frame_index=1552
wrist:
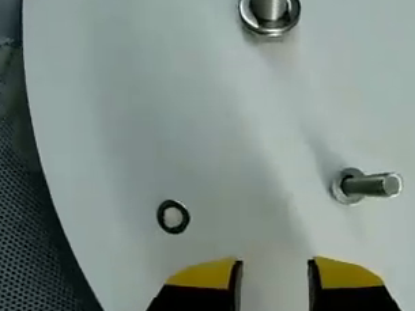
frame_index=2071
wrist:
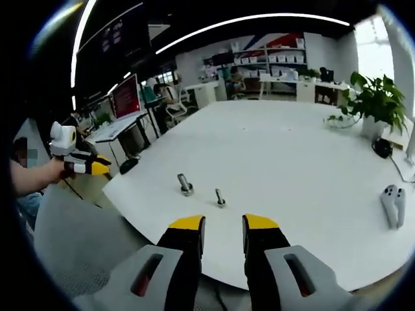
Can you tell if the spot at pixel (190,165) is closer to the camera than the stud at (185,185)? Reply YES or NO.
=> NO
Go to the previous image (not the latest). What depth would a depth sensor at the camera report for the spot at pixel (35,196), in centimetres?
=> approximately 19.2 cm
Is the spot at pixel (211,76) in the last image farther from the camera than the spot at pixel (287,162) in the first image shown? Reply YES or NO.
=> YES
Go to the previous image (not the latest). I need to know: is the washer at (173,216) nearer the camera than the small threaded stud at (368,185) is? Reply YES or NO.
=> NO
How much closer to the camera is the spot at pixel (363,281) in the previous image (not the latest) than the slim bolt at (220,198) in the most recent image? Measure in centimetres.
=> 23.3 cm
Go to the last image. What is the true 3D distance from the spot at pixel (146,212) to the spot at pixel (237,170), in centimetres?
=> approximately 31.0 cm
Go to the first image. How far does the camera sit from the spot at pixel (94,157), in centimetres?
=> approximately 17.5 cm
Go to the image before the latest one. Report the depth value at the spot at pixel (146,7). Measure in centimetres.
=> approximately 18.2 cm
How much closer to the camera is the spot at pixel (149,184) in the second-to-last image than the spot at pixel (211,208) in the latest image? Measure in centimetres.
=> 15.8 cm
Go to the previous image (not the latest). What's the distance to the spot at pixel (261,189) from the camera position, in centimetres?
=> approximately 15.5 cm
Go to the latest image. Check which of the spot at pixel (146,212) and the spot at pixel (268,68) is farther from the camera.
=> the spot at pixel (268,68)
